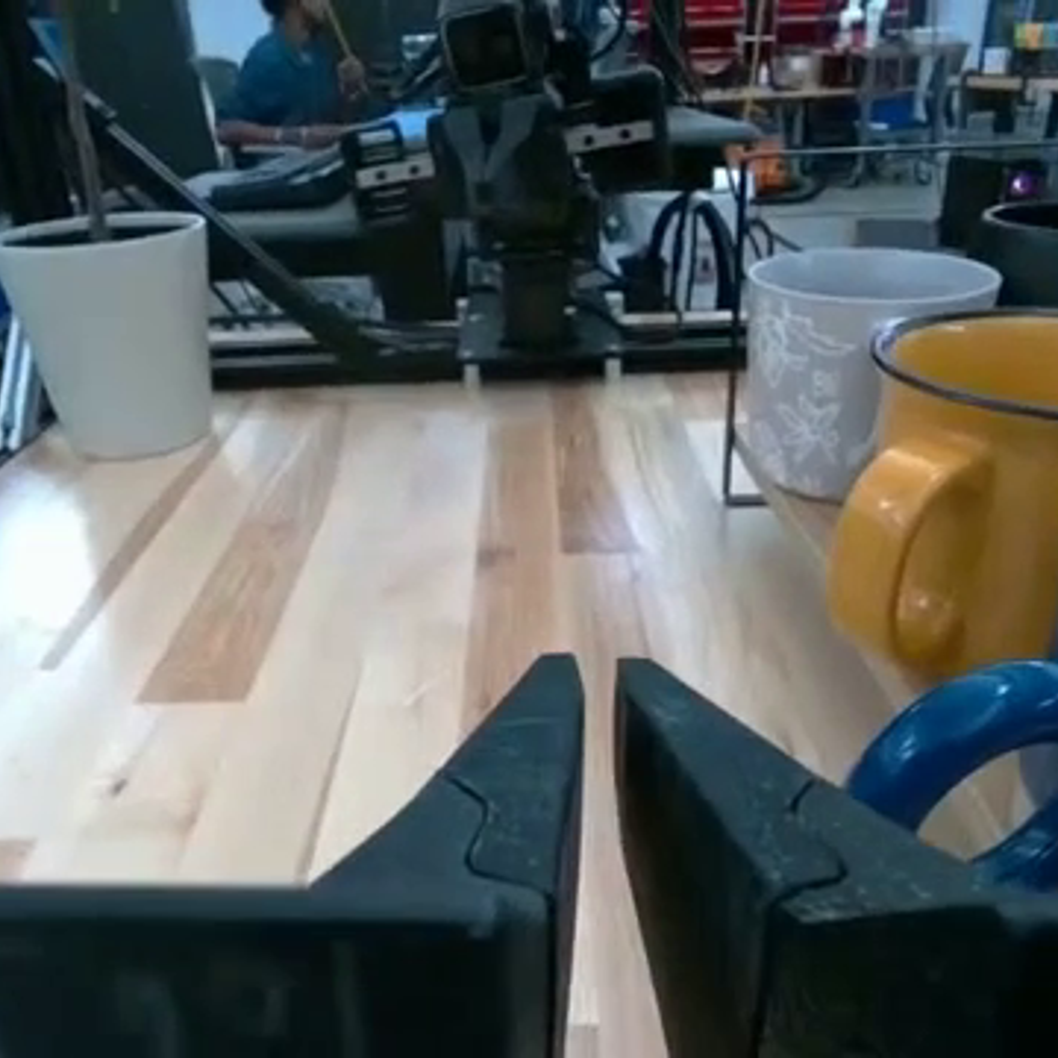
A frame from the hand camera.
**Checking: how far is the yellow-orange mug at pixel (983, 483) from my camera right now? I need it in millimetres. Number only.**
267

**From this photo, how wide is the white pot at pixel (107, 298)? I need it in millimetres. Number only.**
112

